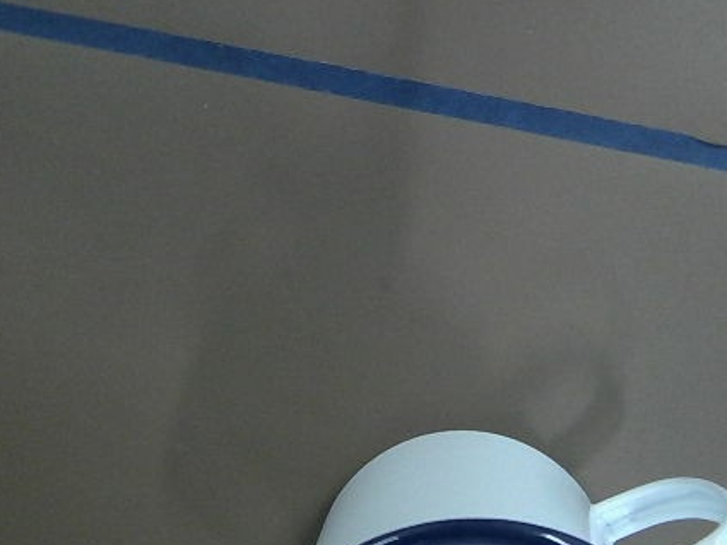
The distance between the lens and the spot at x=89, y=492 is 28.2 cm.
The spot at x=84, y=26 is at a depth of 28.5 cm.
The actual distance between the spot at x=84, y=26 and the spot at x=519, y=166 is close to 15.7 cm.
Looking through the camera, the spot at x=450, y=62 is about 27.3 cm away.
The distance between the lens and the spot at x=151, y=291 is 28.2 cm.
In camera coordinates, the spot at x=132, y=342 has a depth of 28.2 cm.
